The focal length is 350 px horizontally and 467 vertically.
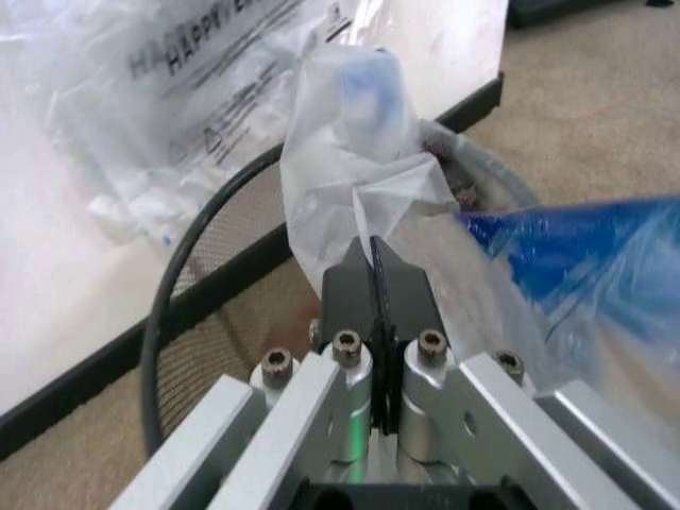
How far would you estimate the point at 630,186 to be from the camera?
1.787 ft

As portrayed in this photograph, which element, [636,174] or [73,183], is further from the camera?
[636,174]

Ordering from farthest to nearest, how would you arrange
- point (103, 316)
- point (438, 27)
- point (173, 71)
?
1. point (438, 27)
2. point (103, 316)
3. point (173, 71)

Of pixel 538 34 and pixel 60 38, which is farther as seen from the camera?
pixel 538 34

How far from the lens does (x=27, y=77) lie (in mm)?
249

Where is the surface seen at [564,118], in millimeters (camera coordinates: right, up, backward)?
(440, 201, -663)

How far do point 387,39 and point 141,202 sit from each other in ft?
1.21

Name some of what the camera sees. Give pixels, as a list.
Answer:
- garbage bag [351,159]

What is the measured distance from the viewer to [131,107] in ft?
0.94

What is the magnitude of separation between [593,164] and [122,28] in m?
0.69

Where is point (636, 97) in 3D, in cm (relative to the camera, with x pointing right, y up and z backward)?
(57.8, 23.1, -66.1)

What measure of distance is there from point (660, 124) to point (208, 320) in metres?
0.82

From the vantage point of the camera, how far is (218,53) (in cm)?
33.1

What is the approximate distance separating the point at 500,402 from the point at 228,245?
482 mm

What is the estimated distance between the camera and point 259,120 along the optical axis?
37.2 centimetres

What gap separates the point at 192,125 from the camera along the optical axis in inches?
12.81

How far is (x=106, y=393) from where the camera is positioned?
19.09 inches

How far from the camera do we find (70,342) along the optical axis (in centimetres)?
43.6
